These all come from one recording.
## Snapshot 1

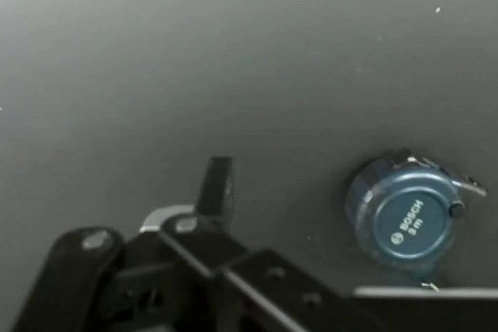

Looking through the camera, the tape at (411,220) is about 26.9 cm away.
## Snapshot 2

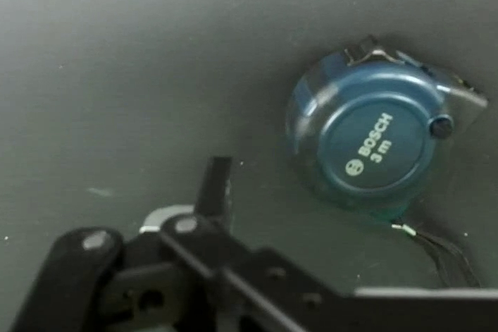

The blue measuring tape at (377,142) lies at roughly 18.6 cm from the camera.
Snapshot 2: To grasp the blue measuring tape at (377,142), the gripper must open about 6.0 cm.
